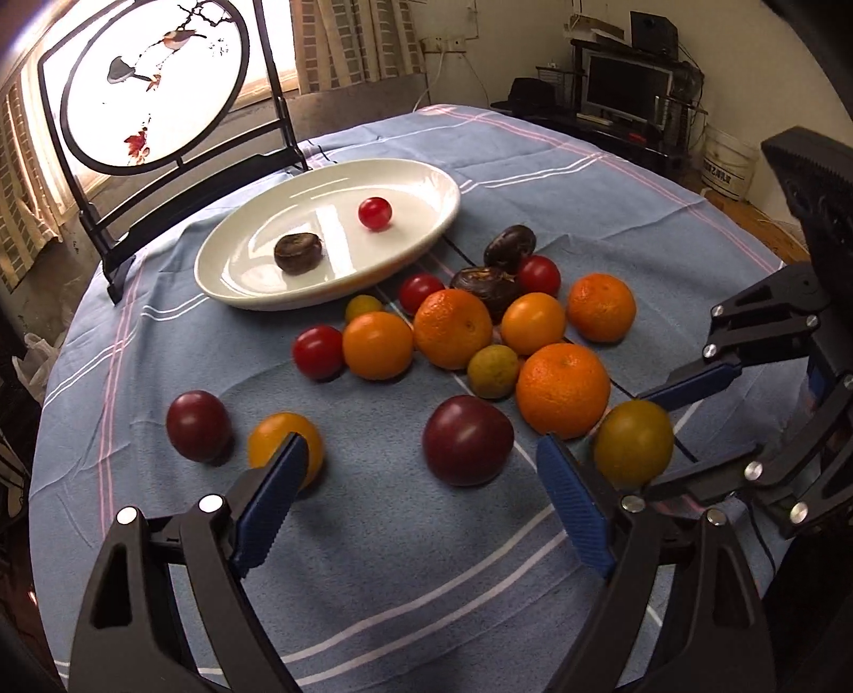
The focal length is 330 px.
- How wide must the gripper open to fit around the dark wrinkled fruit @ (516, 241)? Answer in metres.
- around 0.023 metres
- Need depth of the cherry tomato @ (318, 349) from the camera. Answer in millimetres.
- around 175 millimetres
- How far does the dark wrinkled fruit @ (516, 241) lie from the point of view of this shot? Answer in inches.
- around 8.0 inches
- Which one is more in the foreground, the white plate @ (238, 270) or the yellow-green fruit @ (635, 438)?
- the yellow-green fruit
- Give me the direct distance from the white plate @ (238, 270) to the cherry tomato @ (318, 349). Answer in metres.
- around 0.164 metres
